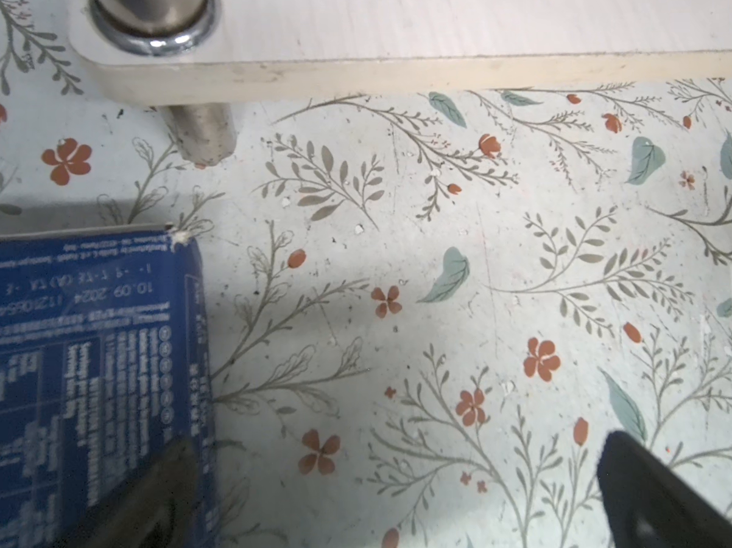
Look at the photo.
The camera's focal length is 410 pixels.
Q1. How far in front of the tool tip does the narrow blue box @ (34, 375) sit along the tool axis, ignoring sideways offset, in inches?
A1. 0.5 inches

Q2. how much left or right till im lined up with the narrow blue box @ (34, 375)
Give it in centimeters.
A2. left 9.0 centimeters

